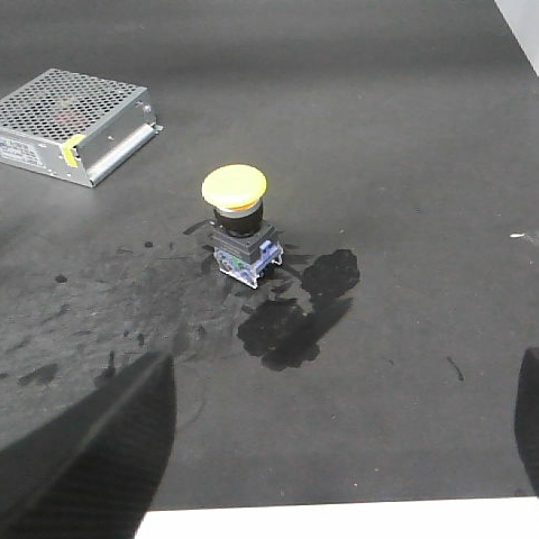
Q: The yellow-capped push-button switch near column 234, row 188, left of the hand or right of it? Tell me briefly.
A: For the yellow-capped push-button switch near column 234, row 188, it's left.
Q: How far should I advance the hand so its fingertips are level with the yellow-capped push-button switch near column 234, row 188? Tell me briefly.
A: Roughly 22.4 cm.
